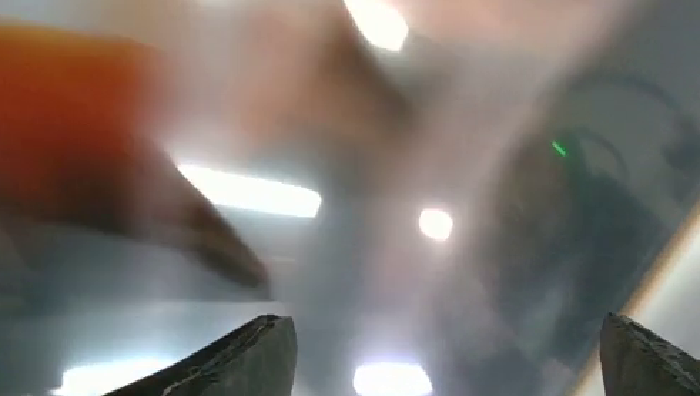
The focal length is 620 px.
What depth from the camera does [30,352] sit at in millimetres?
169

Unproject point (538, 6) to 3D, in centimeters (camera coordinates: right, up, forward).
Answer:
(5.1, 5.3, 17.0)

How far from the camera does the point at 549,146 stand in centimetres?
20.1

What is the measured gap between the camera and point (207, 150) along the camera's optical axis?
15.8 cm

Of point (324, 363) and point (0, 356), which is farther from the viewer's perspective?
point (324, 363)

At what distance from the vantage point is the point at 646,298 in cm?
28.4

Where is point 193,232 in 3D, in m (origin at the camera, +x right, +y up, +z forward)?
(-0.040, -0.009, 0.169)

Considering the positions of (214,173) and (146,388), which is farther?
(214,173)

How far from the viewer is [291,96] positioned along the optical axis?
0.521 feet

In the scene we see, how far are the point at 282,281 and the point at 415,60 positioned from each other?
0.074m

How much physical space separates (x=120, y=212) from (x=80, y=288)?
2.3 cm

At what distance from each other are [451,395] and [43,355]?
0.152 m

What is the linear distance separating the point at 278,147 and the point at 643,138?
0.448 ft

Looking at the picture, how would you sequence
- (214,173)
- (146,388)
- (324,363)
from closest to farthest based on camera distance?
(146,388), (214,173), (324,363)

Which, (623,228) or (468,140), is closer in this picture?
(468,140)

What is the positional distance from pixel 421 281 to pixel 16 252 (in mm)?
115

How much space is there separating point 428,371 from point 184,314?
3.99 inches

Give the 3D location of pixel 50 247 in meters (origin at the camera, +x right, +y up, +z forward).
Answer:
(-0.069, -0.012, 0.157)

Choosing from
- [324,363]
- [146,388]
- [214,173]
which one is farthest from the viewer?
[324,363]

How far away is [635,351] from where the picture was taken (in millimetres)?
115

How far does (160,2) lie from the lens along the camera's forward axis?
13.8 cm

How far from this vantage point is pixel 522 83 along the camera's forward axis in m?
0.183

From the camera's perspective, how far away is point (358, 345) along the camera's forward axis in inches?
8.52
